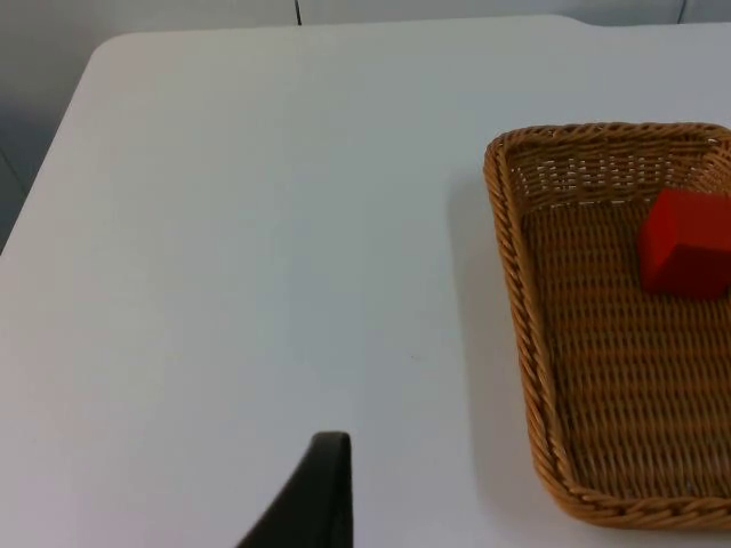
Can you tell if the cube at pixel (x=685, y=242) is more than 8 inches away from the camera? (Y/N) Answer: Y
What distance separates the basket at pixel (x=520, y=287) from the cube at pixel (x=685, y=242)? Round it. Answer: 4 inches
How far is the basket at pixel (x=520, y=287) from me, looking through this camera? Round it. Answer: 17 inches
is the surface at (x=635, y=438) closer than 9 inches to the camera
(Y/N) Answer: N
